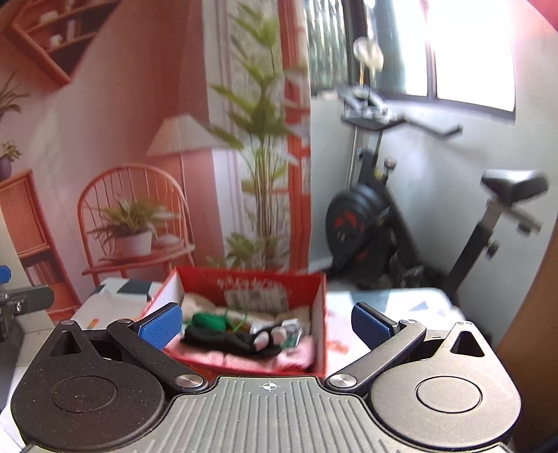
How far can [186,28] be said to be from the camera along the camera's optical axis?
0.606 meters

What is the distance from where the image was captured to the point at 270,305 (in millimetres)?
533

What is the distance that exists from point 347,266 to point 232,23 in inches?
48.87

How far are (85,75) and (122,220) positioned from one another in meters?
0.535

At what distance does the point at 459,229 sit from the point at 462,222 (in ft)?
0.106

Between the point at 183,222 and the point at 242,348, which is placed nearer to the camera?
the point at 242,348

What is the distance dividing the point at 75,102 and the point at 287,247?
1017 millimetres

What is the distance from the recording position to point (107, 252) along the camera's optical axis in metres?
0.844

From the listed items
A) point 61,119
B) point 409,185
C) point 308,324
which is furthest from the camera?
point 409,185

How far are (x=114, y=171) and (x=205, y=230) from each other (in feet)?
1.324

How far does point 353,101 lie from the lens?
0.915 m

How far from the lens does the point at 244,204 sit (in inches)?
38.43

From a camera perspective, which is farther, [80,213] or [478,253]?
[80,213]

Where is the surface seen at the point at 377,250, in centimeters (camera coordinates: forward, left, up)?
(111.0, -50.5, -2.8)

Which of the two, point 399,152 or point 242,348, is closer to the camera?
point 242,348

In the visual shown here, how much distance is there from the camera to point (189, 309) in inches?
19.71

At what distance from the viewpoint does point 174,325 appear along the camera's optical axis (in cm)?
11.6

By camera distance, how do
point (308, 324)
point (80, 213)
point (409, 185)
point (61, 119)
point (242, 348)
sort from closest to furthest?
point (242, 348)
point (308, 324)
point (61, 119)
point (80, 213)
point (409, 185)

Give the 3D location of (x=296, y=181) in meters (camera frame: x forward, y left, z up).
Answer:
(1.012, -0.118, 0.248)

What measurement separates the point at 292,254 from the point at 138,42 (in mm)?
1050

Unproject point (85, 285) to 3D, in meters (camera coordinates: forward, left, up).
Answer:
(0.850, 0.719, -0.167)

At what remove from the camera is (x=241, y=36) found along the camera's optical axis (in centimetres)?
68.5

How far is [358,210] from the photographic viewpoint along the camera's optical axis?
1165 mm
